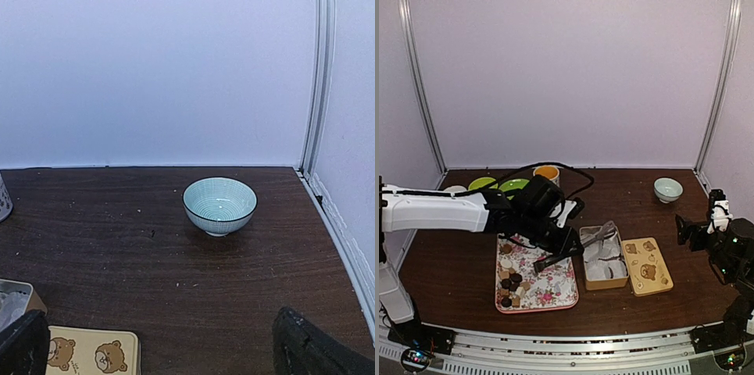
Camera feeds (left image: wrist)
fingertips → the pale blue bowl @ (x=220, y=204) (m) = 0.34
